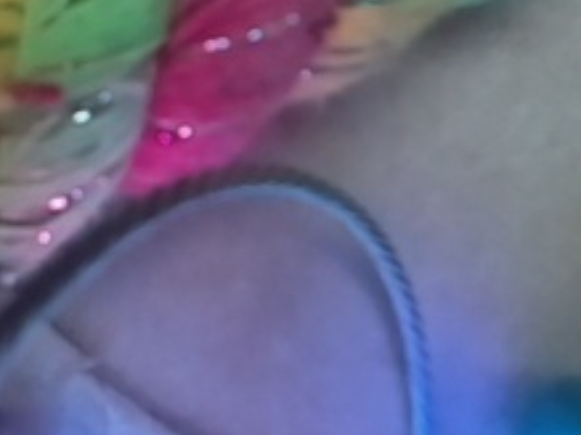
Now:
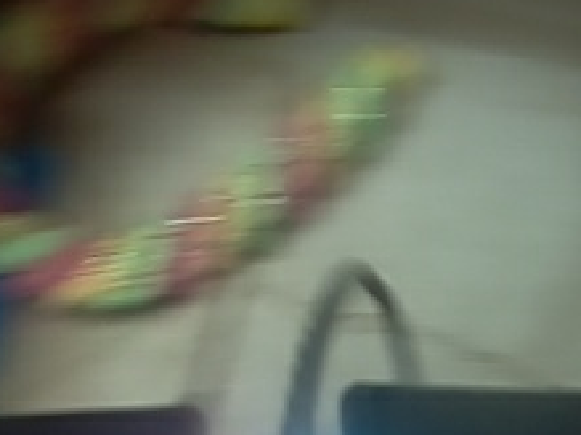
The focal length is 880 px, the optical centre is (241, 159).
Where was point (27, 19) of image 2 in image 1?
out of view
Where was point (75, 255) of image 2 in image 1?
out of view
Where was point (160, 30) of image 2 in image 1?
out of view
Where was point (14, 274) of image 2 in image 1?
out of view
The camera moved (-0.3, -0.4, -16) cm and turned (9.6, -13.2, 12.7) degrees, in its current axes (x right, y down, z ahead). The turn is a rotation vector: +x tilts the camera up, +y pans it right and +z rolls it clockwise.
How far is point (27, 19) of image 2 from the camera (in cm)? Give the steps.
Same point in image 1: out of view, so can't triangulate
Depth by eye ≈ 21.7 cm
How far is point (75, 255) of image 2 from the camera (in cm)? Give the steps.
Same point in image 1: out of view, so can't triangulate
Depth by eye ≈ 20.7 cm
